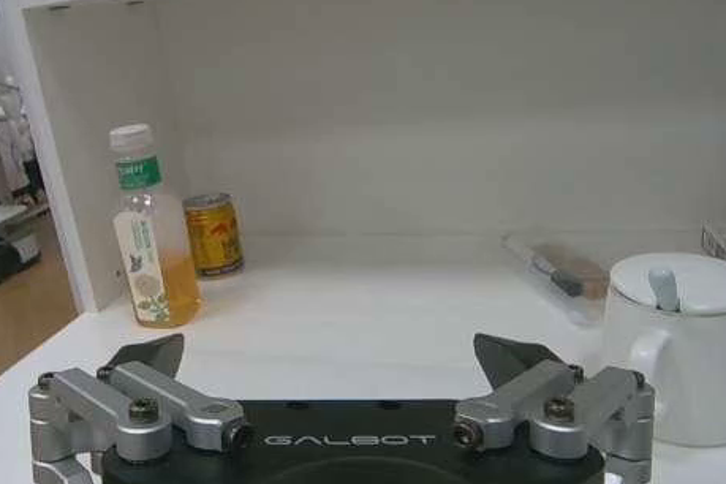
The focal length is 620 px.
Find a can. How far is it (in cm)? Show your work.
Location: (212, 233)
Opposite edges: (207, 195), (221, 275)
Size in pixels = √((221 - 207)² + (275 - 195)²) = 81 px
Physical size ≈ 9.5 cm
Distance = focal length × physical size / size in pixels = 620 × 9.5 / 81 = 72.7 cm
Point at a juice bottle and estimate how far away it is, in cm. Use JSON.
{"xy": [151, 230], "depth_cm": 59.6}
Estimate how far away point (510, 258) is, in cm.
67.5
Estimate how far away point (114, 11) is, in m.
0.729
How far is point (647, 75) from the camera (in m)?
0.642
